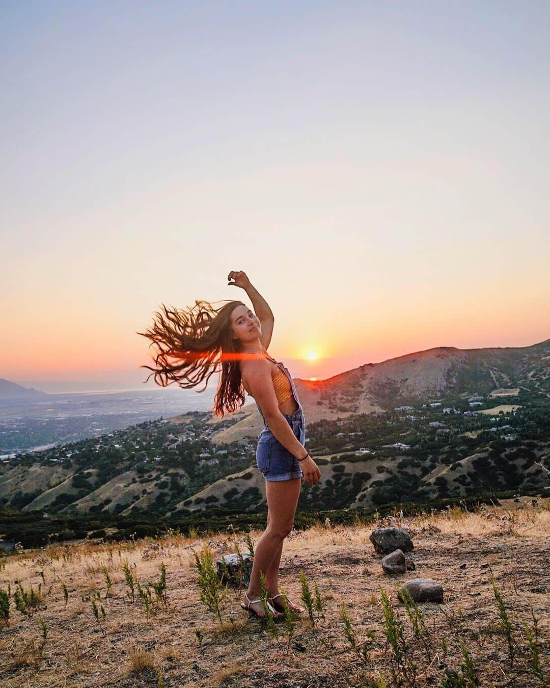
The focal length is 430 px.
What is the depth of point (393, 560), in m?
4.914
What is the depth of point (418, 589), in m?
3.717
